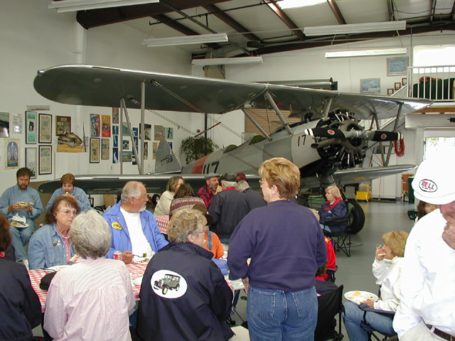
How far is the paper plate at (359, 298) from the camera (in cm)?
283.0
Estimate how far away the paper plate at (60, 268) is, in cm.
261.9
